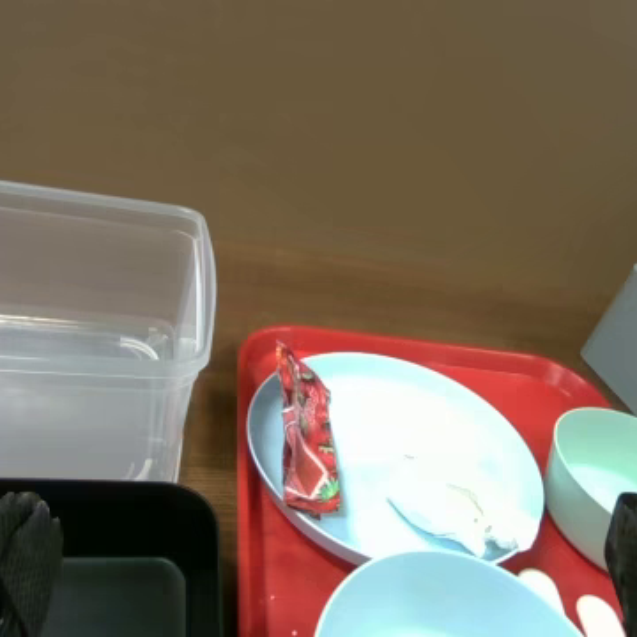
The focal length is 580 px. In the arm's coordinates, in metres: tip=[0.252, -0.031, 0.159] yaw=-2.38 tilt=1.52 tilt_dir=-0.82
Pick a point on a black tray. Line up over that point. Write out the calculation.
Black tray: at (138, 584)
Where the gripper would land: below the picture
Gap right in the picture ≈ -0.050 m
Gap up in the picture ≈ 0.100 m
Picture right, in the arm's axes = (cos(yaw), sin(yaw)) = (cos(-2.38), sin(-2.38)) = (-0.724, -0.690)
Picture up, in the arm's axes = (-sin(yaw), cos(yaw)) = (0.690, -0.724)
Move = gap right * picture right + gap up * picture up = -0.050 * (-0.724, -0.690) + 0.100 * (0.690, -0.724) = (0.105, -0.038) m
New position = tip + move = (0.252, -0.031) + (0.105, -0.038) = (0.357, -0.069) m
Distance to move = sqrt(0.105^2 + (-0.038)^2) = 0.112 m
Already lined up (within 0.02 m)? 0.112 >= 0.02, so no
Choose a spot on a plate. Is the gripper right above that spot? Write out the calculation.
Plate: at (406, 413)
Where the gripper would land: below the picture
Gap right in the picture ≈ 0.091 m
Gap up in the picture ≈ 0.259 m
Picture right, in the arm's axes = (cos(yaw), sin(yaw)) = (cos(-2.38), sin(-2.38)) = (-0.724, -0.690)
Picture up, in the arm's axes = (-sin(yaw), cos(yaw)) = (0.690, -0.724)
Move = gap right * picture right + gap up * picture up = 0.091 * (-0.724, -0.690) + 0.259 * (0.690, -0.724) = (0.113, -0.250) m
New position = tip + move = (0.252, -0.031) + (0.113, -0.250) = (0.365, -0.281) m
Distance to move = sqrt(0.113^2 + (-0.250)^2) = 0.274 m
Lined up (within 0.02 m)? 0.274 >= 0.02, so no
